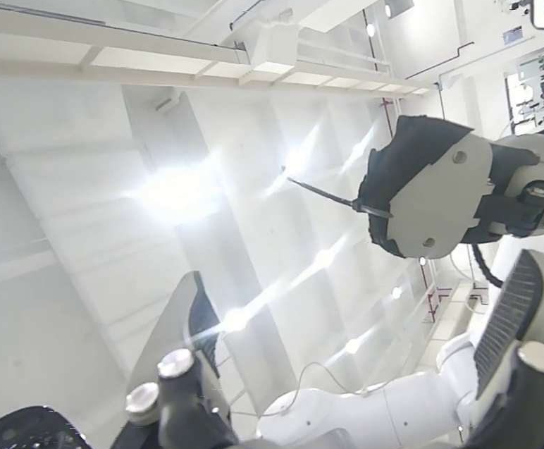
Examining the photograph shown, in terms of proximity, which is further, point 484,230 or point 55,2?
point 55,2

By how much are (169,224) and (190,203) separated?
502 millimetres

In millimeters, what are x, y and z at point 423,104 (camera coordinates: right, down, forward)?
(3628, -2858, 7062)

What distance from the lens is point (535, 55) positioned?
5.205 metres

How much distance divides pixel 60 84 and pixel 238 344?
4009 mm

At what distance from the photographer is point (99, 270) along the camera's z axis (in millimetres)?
4443

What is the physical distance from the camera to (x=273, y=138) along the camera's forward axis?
5.920m

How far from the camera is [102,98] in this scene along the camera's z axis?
474.1cm

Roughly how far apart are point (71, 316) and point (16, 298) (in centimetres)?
50.2

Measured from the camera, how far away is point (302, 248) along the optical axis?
583.5 cm

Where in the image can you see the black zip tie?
(330, 193)

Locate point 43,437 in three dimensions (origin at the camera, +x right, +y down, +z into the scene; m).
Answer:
(-0.301, 0.296, 0.498)

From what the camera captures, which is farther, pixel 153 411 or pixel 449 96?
pixel 449 96

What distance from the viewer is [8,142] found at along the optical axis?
4267 millimetres

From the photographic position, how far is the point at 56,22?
407.4 cm

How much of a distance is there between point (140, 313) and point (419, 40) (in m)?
7.451

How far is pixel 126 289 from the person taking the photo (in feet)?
14.889
